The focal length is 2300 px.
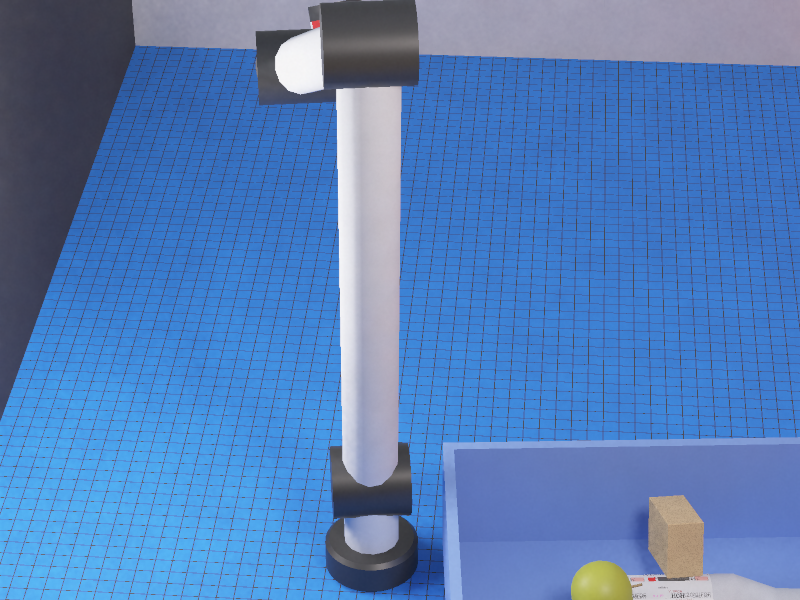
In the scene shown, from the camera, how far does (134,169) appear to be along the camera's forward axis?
2861 millimetres

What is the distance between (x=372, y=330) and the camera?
2.006 meters

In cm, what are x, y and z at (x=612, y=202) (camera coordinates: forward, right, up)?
(279.0, 25.8, 11.8)

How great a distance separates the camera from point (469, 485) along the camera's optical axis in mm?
2228

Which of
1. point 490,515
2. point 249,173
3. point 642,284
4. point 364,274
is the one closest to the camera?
point 364,274

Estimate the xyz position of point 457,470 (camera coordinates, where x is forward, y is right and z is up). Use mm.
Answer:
(2217, 56, -165)

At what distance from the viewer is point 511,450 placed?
86.79 inches

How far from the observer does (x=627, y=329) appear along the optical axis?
257.1cm

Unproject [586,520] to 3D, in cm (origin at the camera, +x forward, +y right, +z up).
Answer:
(225.6, 18.3, -21.7)

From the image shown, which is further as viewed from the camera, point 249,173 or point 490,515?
point 249,173

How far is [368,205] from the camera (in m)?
1.900

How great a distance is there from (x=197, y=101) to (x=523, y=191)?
474 mm

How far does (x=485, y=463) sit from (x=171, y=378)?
0.445 m

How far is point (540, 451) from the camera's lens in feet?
7.237

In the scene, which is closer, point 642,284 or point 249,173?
point 642,284

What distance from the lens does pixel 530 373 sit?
250.4 centimetres

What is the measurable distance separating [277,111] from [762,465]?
3.276 ft

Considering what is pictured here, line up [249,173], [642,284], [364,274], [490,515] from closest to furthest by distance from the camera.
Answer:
[364,274] → [490,515] → [642,284] → [249,173]

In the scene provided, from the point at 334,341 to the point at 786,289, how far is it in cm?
52.5

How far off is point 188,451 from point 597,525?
0.441 m

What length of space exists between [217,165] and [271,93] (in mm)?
781

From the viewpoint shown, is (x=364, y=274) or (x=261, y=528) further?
(x=261, y=528)

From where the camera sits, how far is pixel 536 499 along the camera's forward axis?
88.17 inches
